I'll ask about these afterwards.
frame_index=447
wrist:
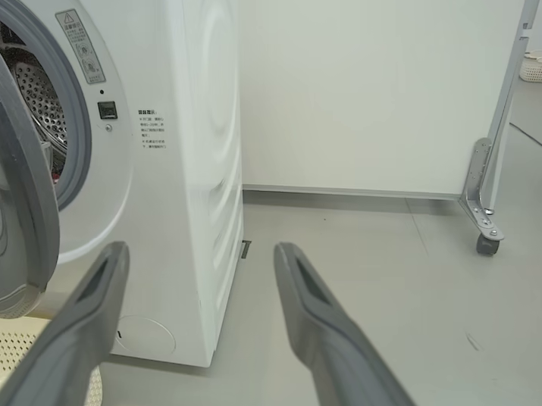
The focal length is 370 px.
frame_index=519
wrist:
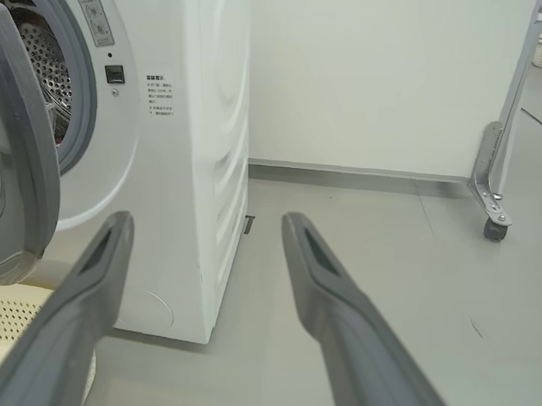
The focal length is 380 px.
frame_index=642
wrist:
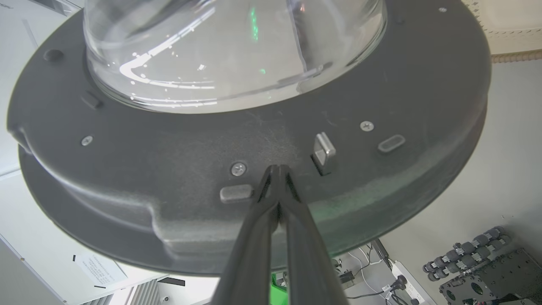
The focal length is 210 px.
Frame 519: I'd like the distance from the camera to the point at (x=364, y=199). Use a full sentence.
The estimated depth of the point at (x=364, y=199) from the camera is 115.4 centimeters.
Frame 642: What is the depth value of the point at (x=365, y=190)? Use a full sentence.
The camera is separated from the point at (x=365, y=190) by 11.5 centimeters.
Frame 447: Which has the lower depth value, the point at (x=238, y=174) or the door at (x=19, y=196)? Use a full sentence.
Between the point at (x=238, y=174) and the door at (x=19, y=196), the lens is nearest to the door at (x=19, y=196).
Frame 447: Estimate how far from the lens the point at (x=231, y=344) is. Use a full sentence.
The estimated depth of the point at (x=231, y=344) from the camera is 70.2 centimeters.
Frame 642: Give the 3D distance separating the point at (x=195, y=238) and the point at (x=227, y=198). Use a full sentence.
distance from the point at (x=195, y=238) to the point at (x=227, y=198) is roughly 2.7 centimeters
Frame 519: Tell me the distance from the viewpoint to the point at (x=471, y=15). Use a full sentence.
The z-distance from the camera to the point at (x=471, y=15) is 90.0 centimeters.
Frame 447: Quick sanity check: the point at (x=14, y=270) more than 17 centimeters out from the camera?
Yes.
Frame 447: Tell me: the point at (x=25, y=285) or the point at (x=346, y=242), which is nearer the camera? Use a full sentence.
Of the point at (x=25, y=285) and the point at (x=346, y=242), the one in front from the camera's view is the point at (x=25, y=285).
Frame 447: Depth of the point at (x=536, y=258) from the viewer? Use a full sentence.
The range from the camera to the point at (x=536, y=258) is 101.0 centimeters.
